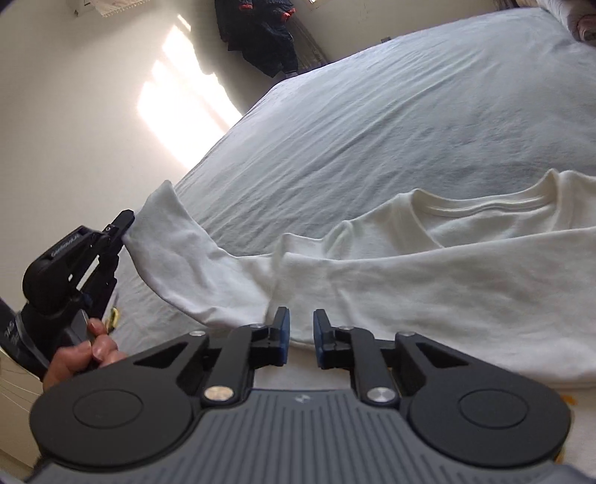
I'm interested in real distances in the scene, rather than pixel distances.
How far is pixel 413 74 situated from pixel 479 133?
0.340 metres

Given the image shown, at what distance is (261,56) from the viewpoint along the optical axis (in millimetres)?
1809

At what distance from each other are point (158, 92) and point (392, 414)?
212.1cm

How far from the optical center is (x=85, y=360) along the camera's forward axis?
14.2 centimetres

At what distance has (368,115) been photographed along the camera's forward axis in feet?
1.478

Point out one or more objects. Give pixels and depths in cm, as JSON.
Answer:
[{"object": "grey bed", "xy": [391, 111], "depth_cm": 40.8}, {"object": "white shirt", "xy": [428, 268], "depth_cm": 19.0}]

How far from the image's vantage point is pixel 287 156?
536 millimetres

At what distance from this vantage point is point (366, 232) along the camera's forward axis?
0.256 metres

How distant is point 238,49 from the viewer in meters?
1.805

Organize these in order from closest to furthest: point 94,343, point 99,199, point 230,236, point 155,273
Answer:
point 94,343, point 155,273, point 230,236, point 99,199

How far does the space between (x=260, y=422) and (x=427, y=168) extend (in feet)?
0.954

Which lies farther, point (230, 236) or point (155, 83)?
point (155, 83)

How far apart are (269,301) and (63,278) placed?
18.7cm

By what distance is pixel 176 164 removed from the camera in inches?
66.46

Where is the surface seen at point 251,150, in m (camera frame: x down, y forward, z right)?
(-0.275, 0.751, -0.139)

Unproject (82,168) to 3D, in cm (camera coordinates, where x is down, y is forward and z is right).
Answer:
(-47.3, 123.4, -130.6)

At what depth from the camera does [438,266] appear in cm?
18.6

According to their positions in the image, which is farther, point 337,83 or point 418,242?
point 337,83
